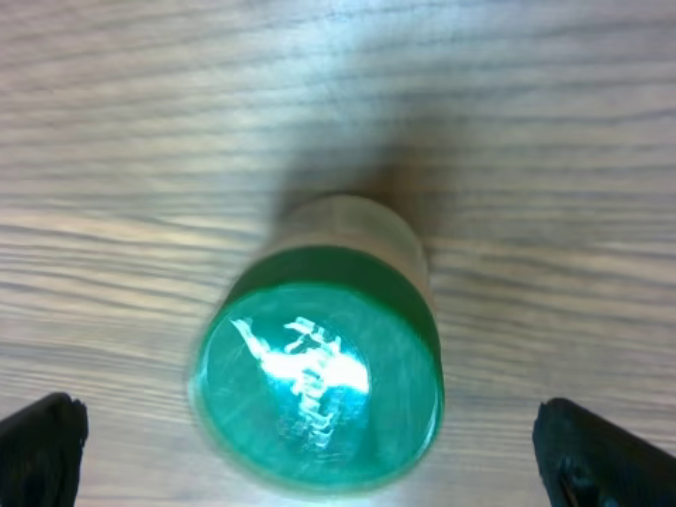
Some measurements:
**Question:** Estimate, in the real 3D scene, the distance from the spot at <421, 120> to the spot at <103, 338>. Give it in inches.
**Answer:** About 7.1 inches.

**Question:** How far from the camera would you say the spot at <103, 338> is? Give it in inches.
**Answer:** About 8.7 inches.

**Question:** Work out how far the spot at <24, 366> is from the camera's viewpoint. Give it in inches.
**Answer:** About 9.2 inches.

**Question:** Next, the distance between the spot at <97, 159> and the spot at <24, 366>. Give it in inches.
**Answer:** About 5.0 inches.

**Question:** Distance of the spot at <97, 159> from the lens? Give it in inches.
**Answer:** About 7.4 inches.

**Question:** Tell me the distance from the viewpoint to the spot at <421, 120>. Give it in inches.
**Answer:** About 6.7 inches.

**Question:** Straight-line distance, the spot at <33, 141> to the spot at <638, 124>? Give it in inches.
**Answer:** About 9.3 inches.

